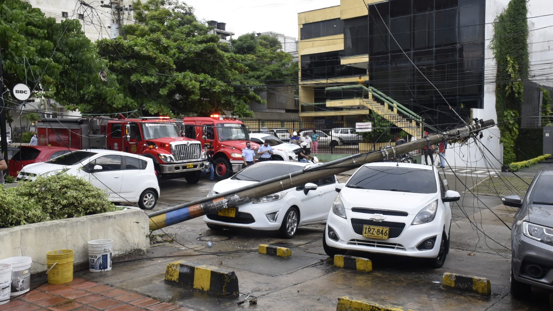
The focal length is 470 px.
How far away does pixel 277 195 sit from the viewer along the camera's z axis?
30.2 ft

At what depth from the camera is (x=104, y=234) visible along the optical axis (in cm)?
707

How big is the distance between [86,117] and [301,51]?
29.6 m

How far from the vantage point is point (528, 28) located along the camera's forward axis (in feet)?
98.8

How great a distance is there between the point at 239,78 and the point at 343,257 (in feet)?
82.2

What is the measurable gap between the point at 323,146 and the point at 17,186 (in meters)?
22.0

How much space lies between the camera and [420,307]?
5.50 meters

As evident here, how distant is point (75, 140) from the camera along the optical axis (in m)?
18.8

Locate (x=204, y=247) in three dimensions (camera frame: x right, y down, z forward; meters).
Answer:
(-1.32, 1.67, 8.51)

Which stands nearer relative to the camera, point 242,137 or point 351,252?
point 351,252

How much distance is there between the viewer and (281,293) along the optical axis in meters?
5.90

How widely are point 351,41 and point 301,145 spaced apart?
50.3 feet

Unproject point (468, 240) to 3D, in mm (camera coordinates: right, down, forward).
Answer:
(3985, 1770, 9727)

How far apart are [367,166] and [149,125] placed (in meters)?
11.2

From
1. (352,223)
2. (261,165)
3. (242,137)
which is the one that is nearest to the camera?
(352,223)

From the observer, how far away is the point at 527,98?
97.4 feet

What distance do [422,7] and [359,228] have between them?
25.2m

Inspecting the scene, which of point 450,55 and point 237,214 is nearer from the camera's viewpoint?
point 237,214

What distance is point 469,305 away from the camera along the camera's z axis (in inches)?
219

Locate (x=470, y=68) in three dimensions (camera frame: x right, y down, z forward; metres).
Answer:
(11.21, -5.04, 27.06)

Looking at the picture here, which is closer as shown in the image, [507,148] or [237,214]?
[237,214]

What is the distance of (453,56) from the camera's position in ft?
90.5

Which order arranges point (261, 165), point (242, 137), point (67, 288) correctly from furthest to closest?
point (242, 137), point (261, 165), point (67, 288)
